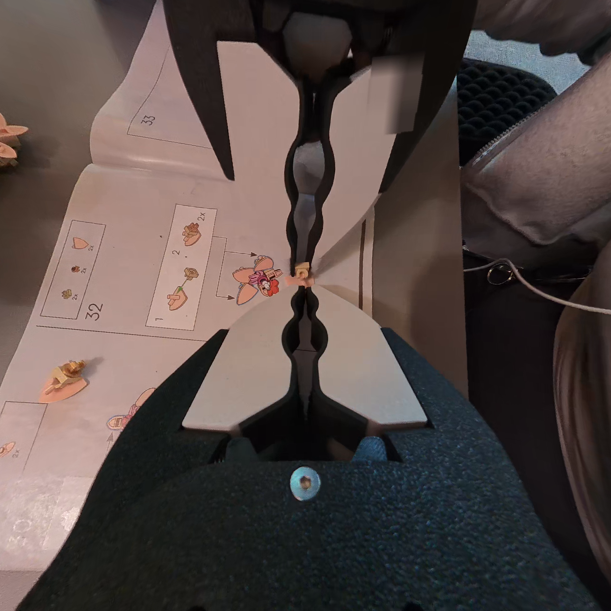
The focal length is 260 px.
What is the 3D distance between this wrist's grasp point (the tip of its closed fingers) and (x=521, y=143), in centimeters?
22.7

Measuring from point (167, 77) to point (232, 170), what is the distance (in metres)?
0.15

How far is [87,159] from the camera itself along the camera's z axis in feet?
0.52

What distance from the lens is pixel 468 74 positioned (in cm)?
27.2

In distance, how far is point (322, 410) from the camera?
72mm

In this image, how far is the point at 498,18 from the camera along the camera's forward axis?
0.492 ft

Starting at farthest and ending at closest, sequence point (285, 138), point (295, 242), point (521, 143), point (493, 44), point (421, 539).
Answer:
point (493, 44), point (521, 143), point (295, 242), point (285, 138), point (421, 539)

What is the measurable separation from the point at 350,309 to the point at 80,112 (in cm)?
21.7

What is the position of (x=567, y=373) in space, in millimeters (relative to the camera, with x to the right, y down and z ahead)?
(182, 47, 178)

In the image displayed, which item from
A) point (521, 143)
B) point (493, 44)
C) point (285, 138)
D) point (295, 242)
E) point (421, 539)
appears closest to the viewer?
point (421, 539)

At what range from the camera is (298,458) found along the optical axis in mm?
125

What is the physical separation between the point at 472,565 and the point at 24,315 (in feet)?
0.64

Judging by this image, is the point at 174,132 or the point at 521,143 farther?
the point at 521,143

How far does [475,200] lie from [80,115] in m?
0.34

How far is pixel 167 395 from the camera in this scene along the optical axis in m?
0.07

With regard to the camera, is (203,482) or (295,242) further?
(295,242)

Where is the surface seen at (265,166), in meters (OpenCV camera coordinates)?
(-0.016, -0.055, 0.101)

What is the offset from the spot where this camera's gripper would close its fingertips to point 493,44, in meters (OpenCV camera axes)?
(0.220, -0.298, 0.157)

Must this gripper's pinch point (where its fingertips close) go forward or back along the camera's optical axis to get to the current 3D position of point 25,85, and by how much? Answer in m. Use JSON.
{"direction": "forward", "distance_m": 0.023}

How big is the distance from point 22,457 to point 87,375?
0.131 feet

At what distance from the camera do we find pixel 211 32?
77mm

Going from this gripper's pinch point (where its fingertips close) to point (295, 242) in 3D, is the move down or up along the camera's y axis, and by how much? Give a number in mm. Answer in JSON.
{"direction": "up", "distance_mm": 23}

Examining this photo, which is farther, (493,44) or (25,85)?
(493,44)

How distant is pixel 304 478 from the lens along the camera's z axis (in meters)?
0.05

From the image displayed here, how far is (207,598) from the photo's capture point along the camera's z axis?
0.123ft

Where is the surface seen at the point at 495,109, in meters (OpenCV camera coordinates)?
(0.195, -0.200, 0.262)

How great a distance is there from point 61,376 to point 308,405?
11.5 centimetres
